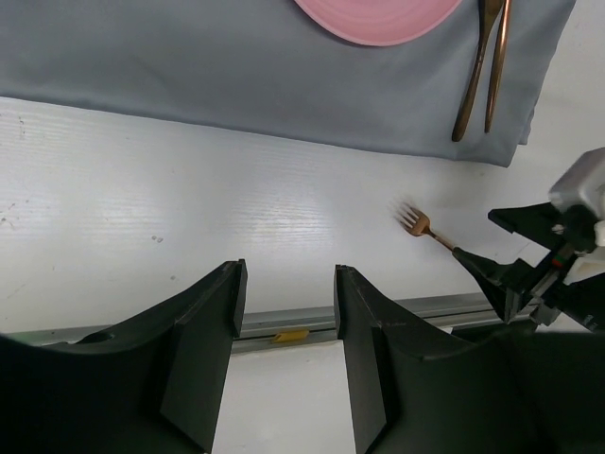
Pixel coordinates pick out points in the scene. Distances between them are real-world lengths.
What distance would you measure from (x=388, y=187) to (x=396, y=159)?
3.0cm

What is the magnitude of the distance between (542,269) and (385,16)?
0.220 meters

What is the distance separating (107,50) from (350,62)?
0.573 feet

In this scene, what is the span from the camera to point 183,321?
0.088m

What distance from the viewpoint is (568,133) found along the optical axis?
45.1 cm

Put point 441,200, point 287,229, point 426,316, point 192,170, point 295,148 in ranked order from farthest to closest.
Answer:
point 426,316
point 441,200
point 287,229
point 295,148
point 192,170

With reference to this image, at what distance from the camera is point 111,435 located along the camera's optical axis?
0.060 meters

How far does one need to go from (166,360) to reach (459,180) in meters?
0.402

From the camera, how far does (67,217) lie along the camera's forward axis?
0.894 ft

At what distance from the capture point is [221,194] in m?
0.312

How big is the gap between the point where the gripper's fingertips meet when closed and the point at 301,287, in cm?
24.3

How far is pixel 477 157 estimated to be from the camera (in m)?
0.386

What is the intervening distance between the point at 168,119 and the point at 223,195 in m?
0.078

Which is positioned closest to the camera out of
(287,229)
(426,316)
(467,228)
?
(287,229)

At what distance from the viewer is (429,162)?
38.4 centimetres

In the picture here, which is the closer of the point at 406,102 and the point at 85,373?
the point at 85,373

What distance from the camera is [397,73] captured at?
1.035ft

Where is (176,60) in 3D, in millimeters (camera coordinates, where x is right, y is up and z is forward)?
(-84, 114, 246)

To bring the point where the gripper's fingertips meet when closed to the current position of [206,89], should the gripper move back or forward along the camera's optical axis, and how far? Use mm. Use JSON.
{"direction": "forward", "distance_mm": 111}

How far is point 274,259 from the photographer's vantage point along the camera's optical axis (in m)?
0.361

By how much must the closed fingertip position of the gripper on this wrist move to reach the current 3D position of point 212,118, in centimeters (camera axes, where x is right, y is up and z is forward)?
(-5.9, 9.7, 11.8)

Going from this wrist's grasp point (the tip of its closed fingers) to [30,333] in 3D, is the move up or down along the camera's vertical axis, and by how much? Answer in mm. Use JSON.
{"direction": "down", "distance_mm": 67}

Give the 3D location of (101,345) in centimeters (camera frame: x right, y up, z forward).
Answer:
(-3.7, -2.1, 6.8)

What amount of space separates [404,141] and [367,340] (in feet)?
0.959

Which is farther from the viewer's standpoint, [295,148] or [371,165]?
[371,165]

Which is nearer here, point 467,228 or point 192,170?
point 192,170

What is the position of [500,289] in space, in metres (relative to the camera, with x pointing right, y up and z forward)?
(0.165, -0.049, 0.307)
